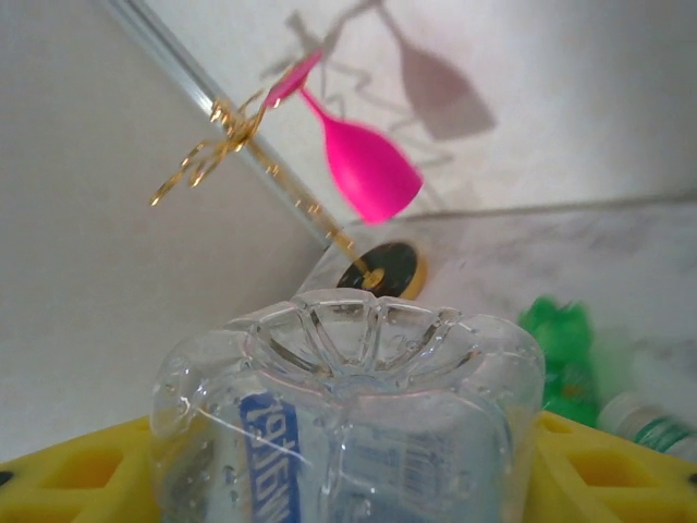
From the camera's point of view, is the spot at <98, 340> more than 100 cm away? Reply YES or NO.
NO

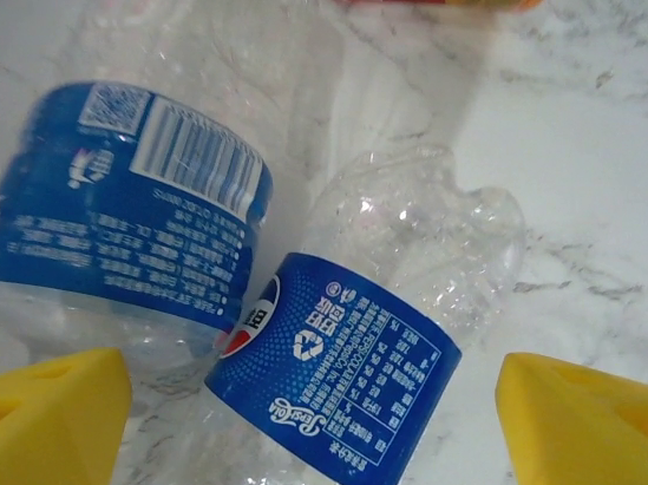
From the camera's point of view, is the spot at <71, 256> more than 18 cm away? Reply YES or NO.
NO

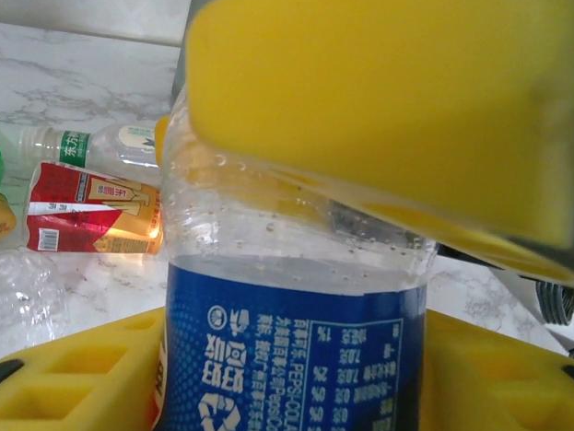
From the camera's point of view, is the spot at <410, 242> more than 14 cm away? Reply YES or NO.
NO

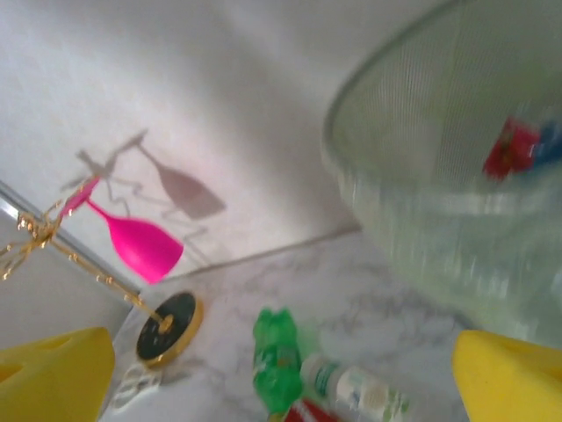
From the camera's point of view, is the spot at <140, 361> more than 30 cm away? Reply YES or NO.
YES

